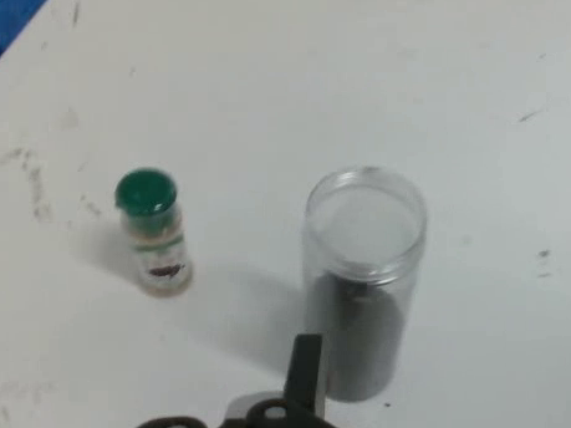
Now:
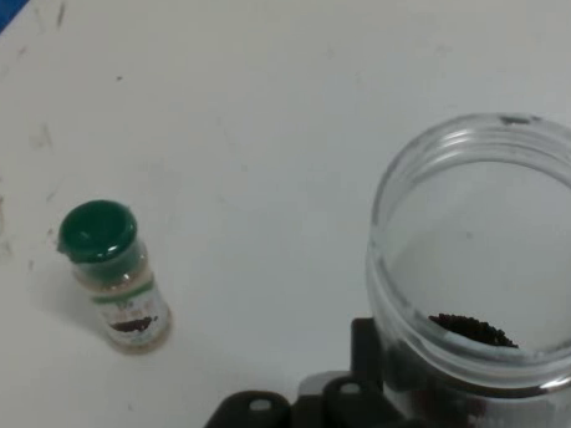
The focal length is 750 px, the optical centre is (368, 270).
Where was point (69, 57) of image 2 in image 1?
[87, 51]
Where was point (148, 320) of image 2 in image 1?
[178, 267]
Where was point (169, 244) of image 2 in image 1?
[185, 209]
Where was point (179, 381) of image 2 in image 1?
[200, 318]
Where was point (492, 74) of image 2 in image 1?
[450, 73]
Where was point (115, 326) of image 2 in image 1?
[151, 271]
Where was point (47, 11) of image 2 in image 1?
[65, 10]
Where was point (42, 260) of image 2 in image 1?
[79, 221]
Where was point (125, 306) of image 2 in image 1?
[162, 254]
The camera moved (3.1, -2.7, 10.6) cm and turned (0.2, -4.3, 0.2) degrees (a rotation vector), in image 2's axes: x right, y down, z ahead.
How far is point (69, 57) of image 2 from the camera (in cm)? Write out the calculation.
Same point in image 1: (87, 51)
Lens distortion: small
Without the rotation = (87, 51) rotated by (-0.2, 4.3, -0.2) degrees = (149, 60)
Disparity in x = 149 − 69 = 80 px
Pixels from centre = 149 − 368 = -219 px
Depth = (focal length × move right − pixels from centre × move ahead) / disparity = (750 × 3.1 − (-219) × 10.6) / 80 = (2325 − (-2321.4)) / 80 = 4646.4 / 80 = 58.1 cm
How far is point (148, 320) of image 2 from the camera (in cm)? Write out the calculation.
Same point in image 1: (178, 267)
Lens distortion: small
Without the rotation = (178, 267) rotated by (-0.2, 4.3, -0.2) degrees = (237, 270)
Disparity in x = 237 − 148 = 89 px
Pixels from centre = 237 − 368 = -131 px
Depth = (focal length × move right − pixels from centre × move ahead) / disparity = (750 × 3.1 − (-131) × 10.6) / 89 = (2325 − (-1388.6)) / 89 = 3713.6 / 89 = 41.7 cm
